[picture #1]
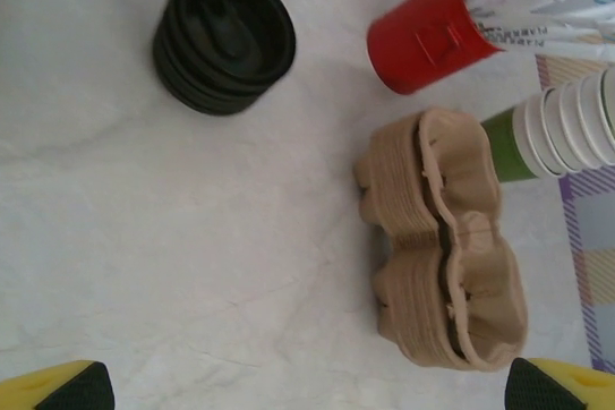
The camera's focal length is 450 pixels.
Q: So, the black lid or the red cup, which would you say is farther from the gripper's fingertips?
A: the red cup
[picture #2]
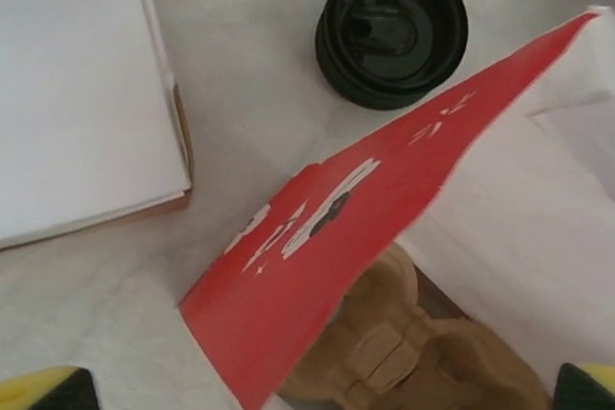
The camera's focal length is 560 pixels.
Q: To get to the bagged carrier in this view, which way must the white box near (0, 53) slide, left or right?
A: right
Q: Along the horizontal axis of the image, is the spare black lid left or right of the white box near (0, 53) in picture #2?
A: right
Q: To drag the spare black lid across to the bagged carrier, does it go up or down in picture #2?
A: down
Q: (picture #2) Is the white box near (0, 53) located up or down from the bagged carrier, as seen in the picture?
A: up
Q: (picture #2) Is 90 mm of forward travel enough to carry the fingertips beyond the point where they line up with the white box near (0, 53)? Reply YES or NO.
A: NO
